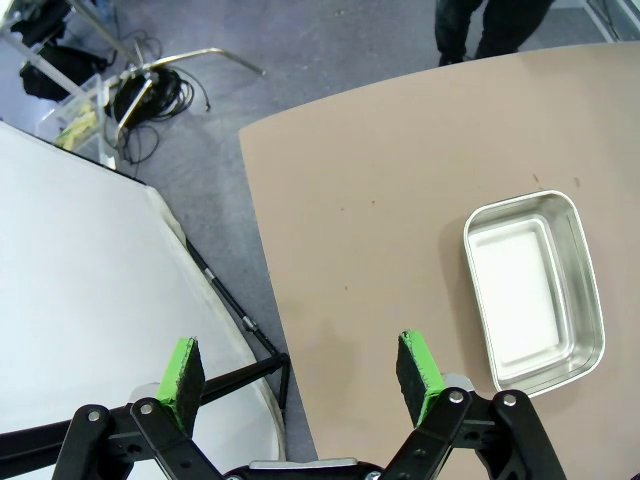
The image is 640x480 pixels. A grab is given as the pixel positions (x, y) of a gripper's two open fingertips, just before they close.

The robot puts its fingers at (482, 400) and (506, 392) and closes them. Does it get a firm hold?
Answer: No

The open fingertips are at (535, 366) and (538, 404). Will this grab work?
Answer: Yes

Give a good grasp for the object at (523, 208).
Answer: [[464, 316], [488, 309]]

